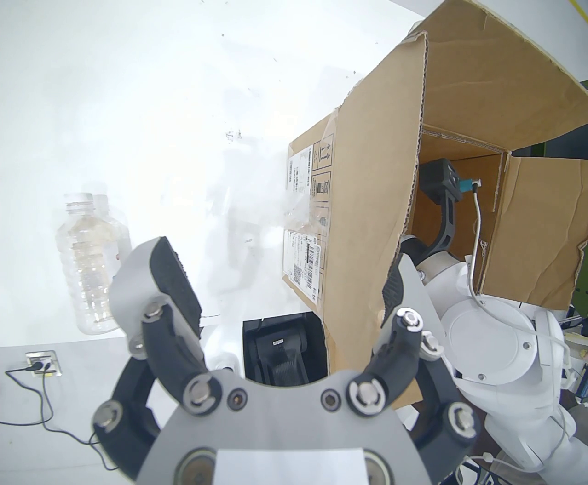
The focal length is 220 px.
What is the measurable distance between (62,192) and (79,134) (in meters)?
0.082

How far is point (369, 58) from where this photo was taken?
1.281 feet

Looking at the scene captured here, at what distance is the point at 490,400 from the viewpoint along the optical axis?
0.668ft

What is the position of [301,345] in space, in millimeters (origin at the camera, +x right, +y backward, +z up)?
(31, -883, -418)

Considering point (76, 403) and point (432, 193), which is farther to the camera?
point (76, 403)

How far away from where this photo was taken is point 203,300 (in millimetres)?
363

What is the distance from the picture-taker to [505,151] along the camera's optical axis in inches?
12.47

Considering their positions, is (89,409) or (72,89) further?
(89,409)

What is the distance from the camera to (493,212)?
0.333 metres

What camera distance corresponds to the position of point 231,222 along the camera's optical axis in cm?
35.6

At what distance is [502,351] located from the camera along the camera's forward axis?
180 millimetres

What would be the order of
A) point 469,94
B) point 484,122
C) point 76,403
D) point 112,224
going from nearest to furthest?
point 469,94 < point 484,122 < point 112,224 < point 76,403

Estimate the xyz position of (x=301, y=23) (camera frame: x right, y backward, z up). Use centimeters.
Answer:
(1.3, -33.8, 35.3)

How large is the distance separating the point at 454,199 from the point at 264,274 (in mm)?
297

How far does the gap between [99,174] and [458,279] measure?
1.522 feet

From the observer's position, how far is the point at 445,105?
0.745 ft

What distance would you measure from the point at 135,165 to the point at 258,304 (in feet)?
0.965

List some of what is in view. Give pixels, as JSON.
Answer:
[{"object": "clear plastic bottle", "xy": [89, 272]}]
